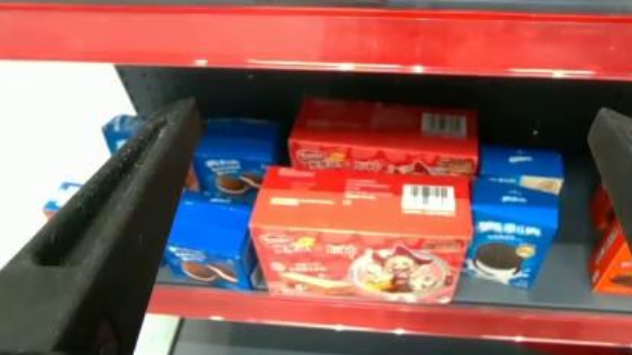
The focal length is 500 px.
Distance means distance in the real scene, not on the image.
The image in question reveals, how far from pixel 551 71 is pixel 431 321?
42.7 centimetres

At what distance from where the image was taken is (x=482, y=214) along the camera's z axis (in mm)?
564

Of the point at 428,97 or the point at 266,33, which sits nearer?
the point at 266,33

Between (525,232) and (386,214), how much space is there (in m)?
0.164

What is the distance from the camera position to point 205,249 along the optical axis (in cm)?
64.5

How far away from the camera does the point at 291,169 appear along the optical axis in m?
0.605

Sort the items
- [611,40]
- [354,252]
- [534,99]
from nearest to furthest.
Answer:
[611,40] < [354,252] < [534,99]

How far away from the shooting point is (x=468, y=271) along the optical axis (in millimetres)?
650

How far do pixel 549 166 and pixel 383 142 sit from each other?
0.204 meters

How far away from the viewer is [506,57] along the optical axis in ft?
1.038

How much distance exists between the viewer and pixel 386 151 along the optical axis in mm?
614

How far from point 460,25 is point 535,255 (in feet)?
1.231

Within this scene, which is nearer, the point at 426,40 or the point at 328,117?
the point at 426,40

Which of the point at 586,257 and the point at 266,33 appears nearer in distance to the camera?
the point at 266,33

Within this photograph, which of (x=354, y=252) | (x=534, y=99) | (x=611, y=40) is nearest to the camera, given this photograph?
(x=611, y=40)

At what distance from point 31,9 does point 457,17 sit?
30.3 cm

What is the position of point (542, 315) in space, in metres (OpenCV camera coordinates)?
(0.288, 0.175, 0.624)

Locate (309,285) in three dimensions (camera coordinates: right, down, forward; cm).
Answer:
(-0.5, 13.3, 63.8)

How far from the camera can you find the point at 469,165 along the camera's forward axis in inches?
23.34

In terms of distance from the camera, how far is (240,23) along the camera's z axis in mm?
339

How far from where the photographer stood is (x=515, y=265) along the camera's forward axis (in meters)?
0.611

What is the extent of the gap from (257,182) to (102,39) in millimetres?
360

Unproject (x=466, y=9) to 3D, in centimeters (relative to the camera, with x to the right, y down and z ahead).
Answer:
(9.7, -10.8, 30.9)
